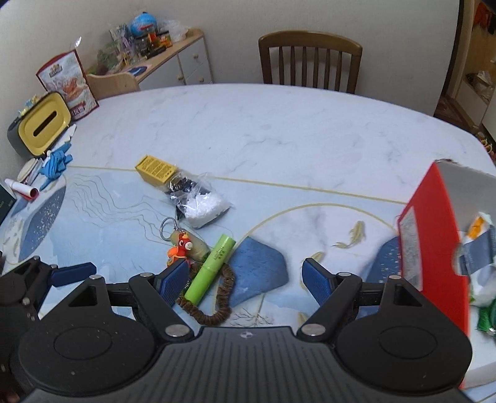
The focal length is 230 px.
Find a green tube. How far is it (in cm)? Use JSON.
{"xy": [212, 265], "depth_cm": 22.4}
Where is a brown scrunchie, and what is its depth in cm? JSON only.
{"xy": [224, 290], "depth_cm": 21.9}
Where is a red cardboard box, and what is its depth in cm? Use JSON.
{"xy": [434, 221], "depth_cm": 16.0}
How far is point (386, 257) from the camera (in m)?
0.23
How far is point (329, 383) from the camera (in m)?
0.04
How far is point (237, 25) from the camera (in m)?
0.84
